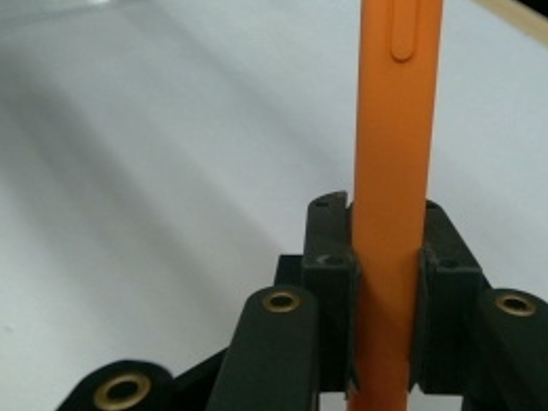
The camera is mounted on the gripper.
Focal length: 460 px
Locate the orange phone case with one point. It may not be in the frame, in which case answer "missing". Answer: (397,133)
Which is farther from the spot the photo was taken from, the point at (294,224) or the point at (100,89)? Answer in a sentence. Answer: The point at (100,89) sits farther back.
